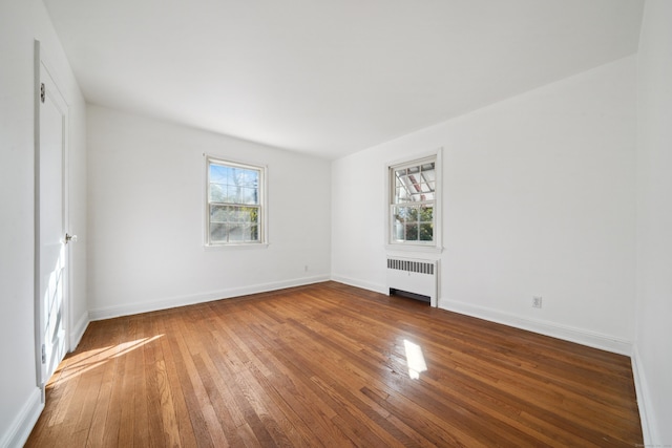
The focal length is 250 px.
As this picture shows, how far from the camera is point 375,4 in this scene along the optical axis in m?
1.69

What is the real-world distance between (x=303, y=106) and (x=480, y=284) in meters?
3.09

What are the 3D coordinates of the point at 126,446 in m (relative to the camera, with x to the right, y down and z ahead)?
(-1.07, 1.14, 1.29)

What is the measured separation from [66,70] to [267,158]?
259 centimetres

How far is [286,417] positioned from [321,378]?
433 mm

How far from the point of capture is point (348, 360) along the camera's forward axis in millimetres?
2141

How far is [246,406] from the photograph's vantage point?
1.59 m

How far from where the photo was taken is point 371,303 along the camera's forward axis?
147 inches

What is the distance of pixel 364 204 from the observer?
473 centimetres

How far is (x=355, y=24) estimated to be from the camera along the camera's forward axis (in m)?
1.86

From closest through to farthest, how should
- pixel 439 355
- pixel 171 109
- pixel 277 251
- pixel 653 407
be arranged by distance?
pixel 653 407 < pixel 439 355 < pixel 171 109 < pixel 277 251

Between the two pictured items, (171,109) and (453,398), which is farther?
(171,109)

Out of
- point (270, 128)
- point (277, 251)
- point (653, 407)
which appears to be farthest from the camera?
point (277, 251)

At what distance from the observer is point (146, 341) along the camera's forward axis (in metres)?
2.51

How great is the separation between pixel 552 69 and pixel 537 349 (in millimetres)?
2607

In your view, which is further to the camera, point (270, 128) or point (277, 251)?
point (277, 251)

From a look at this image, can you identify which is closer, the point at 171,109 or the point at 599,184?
the point at 599,184

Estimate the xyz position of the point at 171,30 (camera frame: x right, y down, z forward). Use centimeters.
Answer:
(-124, -146, 191)

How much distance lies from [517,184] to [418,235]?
57.8 inches

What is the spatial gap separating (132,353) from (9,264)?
1442mm

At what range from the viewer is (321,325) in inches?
115

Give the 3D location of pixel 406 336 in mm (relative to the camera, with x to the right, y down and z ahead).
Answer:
(732, 1160, 2611)

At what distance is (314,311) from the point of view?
343 cm
